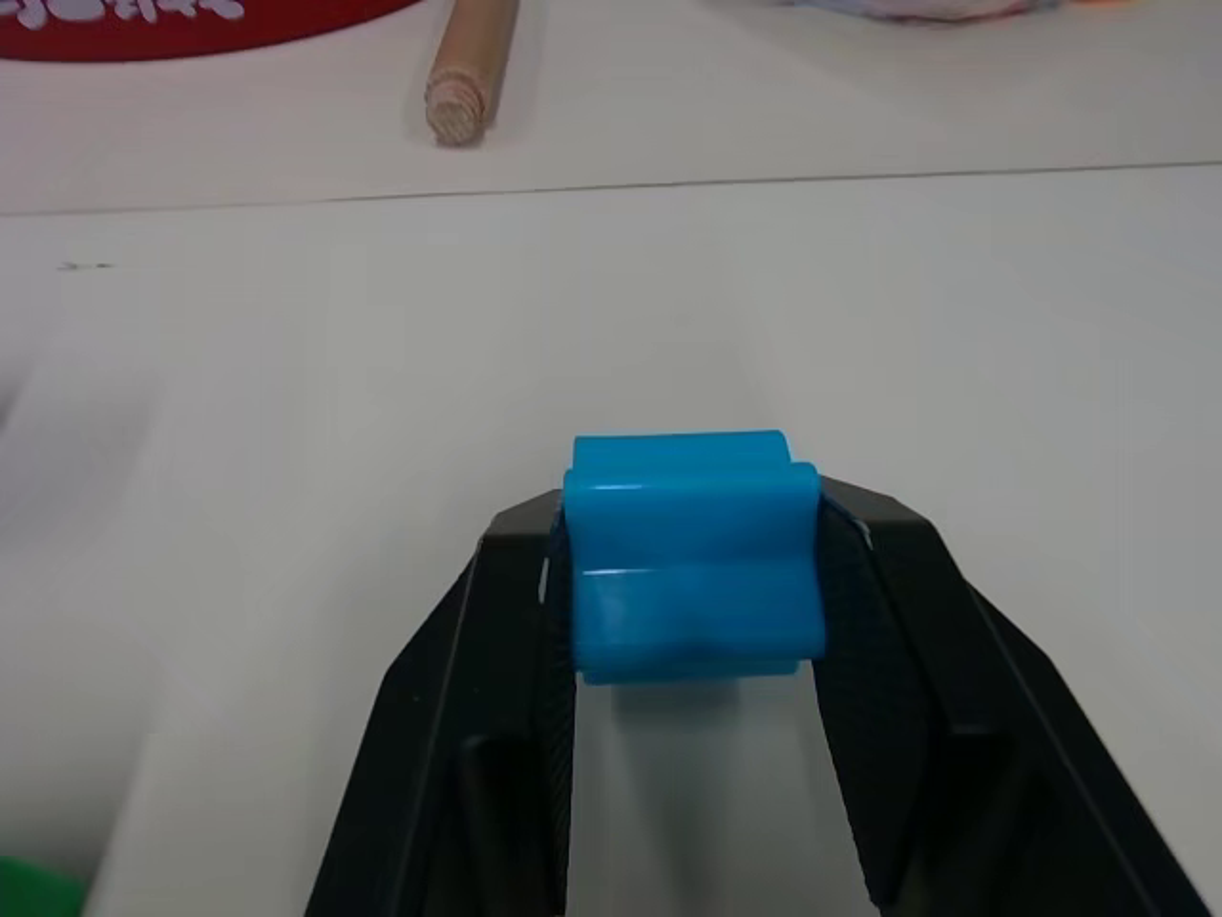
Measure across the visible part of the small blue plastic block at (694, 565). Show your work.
True size ≈ 2.8 cm
Endpoints: (690, 435), (699, 679)
Size in pixels = sqrt((699 - 690)^2 + (679 - 435)^2) = 244 px
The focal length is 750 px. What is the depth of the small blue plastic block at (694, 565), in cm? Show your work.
Distance = focal length * true size / size in pixels = 750 * 2.8 / 244 = 8.6 cm
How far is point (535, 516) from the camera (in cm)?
8.3
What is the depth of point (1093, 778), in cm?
5.8
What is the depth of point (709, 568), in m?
0.09
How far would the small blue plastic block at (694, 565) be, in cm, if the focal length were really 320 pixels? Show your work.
Distance = focal length * true size / size in pixels = 320 * 2.8 / 244 = 3.7 cm
